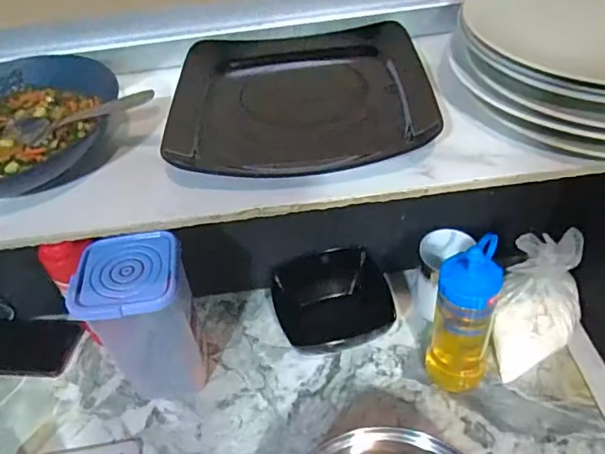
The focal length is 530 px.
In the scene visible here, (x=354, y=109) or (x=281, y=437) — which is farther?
(x=281, y=437)

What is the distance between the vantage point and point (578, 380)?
0.617 m

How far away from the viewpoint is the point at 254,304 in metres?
0.737

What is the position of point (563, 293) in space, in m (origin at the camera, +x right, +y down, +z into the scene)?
(0.303, 0.077, 0.618)

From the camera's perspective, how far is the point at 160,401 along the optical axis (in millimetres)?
653

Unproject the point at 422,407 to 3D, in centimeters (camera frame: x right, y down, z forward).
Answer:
(13.7, 20.6, 60.8)

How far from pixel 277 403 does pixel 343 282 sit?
7.02 inches

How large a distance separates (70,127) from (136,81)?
13.3 cm

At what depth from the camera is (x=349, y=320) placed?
0.725 metres

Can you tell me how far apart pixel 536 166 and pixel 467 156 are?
1.99 inches

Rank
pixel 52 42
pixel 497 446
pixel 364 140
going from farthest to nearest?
pixel 52 42
pixel 497 446
pixel 364 140

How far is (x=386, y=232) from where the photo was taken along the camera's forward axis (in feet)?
2.268

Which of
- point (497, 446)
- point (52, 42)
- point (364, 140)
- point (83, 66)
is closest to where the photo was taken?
point (364, 140)

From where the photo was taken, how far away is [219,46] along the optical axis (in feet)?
1.784

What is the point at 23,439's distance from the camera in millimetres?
630

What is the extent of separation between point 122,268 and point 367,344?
1.034 feet

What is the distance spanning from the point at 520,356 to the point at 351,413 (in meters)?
0.206

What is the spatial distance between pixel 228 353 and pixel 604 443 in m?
0.437

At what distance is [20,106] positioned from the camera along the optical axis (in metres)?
0.488

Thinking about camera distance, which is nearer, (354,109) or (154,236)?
(354,109)

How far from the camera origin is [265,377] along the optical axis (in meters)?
0.658

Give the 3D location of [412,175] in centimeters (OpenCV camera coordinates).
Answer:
(8.4, -4.0, 41.0)

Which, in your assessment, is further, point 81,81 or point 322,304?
point 322,304
